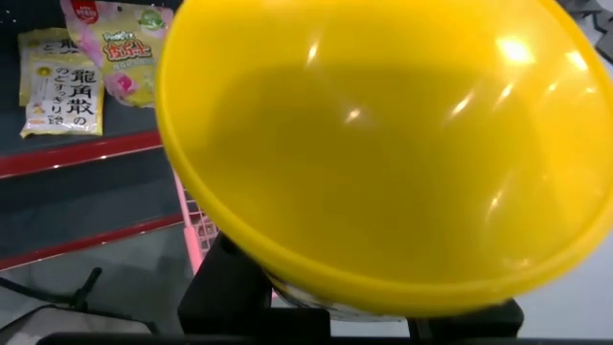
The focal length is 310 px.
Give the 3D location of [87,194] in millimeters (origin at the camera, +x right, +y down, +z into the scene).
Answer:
(-659, 62, 952)

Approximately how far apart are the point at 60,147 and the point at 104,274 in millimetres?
535

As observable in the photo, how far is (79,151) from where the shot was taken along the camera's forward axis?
62.5 centimetres

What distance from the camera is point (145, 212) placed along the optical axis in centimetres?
96.4

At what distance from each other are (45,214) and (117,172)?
8.44 inches

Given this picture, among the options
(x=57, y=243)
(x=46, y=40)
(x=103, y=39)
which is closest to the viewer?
(x=103, y=39)

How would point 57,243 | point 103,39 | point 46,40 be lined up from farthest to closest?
point 57,243, point 46,40, point 103,39

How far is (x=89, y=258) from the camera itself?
0.976 meters

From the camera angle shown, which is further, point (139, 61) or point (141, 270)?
point (141, 270)

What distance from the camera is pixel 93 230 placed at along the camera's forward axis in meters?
0.922

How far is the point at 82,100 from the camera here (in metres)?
0.628

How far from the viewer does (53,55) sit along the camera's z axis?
0.654 meters

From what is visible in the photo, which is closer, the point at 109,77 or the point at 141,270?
the point at 109,77

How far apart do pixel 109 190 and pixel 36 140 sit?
0.398 metres

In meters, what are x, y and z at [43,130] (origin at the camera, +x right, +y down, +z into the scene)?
(-0.493, -0.081, 0.593)

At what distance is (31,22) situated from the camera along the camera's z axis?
670 millimetres

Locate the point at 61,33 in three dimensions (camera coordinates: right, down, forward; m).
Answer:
(-0.531, -0.308, 0.687)

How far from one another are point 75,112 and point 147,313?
651 millimetres

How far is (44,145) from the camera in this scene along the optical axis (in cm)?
59.9

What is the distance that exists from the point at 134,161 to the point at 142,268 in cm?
34.4

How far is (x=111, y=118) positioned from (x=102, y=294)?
1.998 feet

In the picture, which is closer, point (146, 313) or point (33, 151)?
point (33, 151)

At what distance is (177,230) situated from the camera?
1059 millimetres
